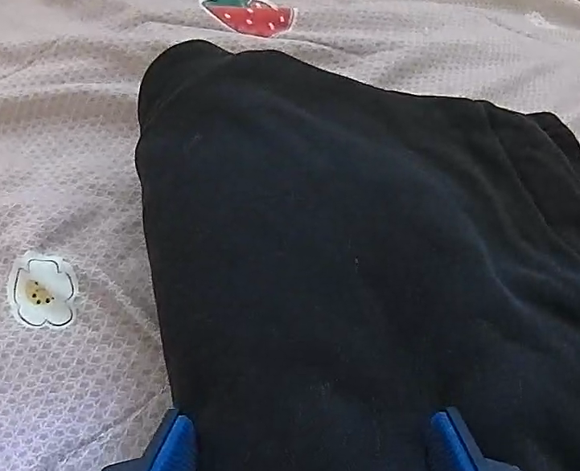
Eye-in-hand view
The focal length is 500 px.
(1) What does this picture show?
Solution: A dark piece of cloth lies on a pale, textured fabric with printed designs, with two blue gripper tips at the bottom edge.
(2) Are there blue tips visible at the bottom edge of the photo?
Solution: Yes, two of them
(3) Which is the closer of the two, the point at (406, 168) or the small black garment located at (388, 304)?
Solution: the small black garment located at (388, 304)
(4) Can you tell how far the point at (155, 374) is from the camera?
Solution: 165 millimetres
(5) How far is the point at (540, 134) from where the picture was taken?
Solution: 196 millimetres
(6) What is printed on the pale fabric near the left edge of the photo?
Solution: A white flower with a yellow centre
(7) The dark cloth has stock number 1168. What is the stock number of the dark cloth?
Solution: 1168
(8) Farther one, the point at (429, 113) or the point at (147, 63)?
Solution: the point at (147, 63)
